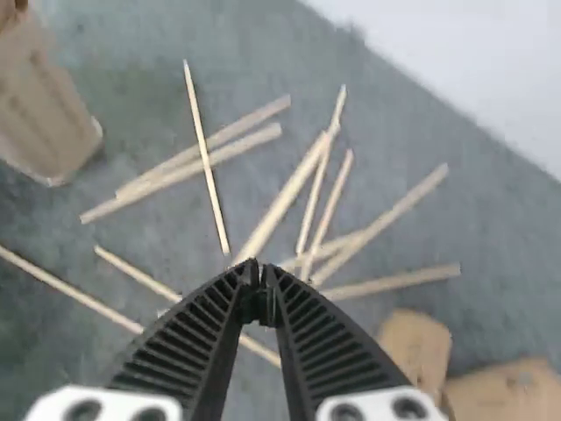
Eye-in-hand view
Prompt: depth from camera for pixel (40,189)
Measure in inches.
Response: Close to 13.6 in.

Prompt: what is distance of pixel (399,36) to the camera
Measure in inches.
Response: Roughly 16.6 in.

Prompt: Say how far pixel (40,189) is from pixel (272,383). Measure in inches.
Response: Looks like 10.2 in.

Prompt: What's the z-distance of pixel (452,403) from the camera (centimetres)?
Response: It's roughly 30.6 cm from the lens.

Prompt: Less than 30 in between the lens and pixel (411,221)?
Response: yes

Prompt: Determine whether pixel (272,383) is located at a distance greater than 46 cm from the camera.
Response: no

